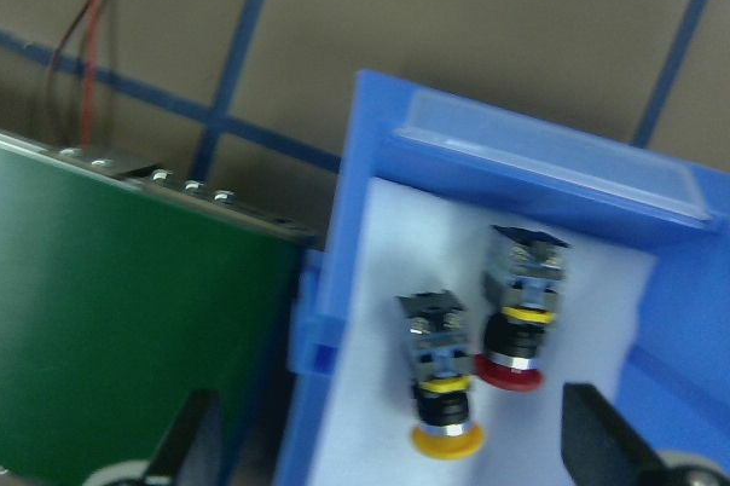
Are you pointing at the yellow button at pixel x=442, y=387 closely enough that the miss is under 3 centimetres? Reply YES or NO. NO
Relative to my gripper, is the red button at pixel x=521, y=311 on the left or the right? Hmm, right.
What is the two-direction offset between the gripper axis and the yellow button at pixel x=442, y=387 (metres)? Shift 0.034 metres right and 0.044 metres down.
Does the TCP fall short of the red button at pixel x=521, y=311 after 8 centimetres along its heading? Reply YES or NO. YES
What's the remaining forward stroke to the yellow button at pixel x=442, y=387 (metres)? Estimated 0.107 metres.
